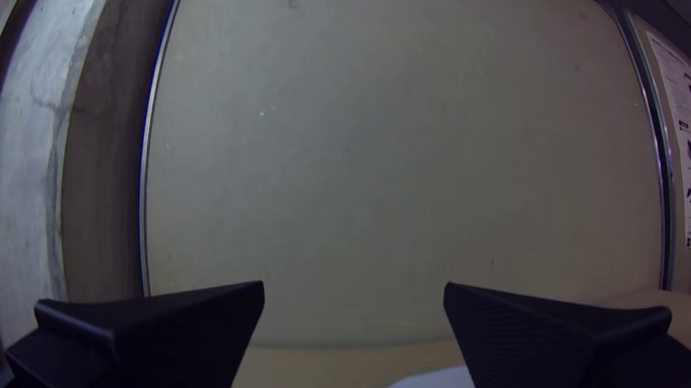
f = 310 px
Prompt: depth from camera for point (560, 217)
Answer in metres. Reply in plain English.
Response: Point (560, 217) appears at a camera distance of 0.588 metres.

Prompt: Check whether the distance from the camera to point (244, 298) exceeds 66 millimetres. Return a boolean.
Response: True

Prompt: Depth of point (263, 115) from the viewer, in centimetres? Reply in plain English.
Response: The camera sees point (263, 115) at a depth of 60.6 centimetres.

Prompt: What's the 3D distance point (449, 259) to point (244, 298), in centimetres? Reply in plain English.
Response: The estimated distance from point (244, 298) to point (449, 259) is 55.5 centimetres.

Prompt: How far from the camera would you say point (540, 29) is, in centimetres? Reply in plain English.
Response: Along the camera's viewing axis, point (540, 29) is 63.7 centimetres out.

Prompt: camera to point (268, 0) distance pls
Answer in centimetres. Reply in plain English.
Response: The distance between the lens and point (268, 0) is 63.4 centimetres.

